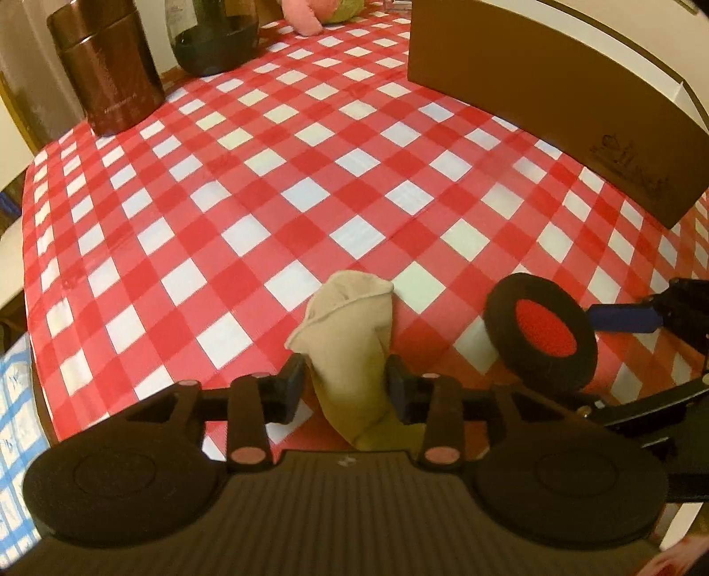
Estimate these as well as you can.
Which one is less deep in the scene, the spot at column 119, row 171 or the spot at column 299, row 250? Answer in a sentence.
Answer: The nearer to the camera, of the spot at column 119, row 171 and the spot at column 299, row 250, is the spot at column 299, row 250.
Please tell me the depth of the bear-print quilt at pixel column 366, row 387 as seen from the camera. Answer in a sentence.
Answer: I can't tell, because I don't see any bear-print quilt.
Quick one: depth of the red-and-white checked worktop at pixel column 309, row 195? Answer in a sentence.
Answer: Relative to the camera, the red-and-white checked worktop at pixel column 309, row 195 sits at a depth of 239 mm.
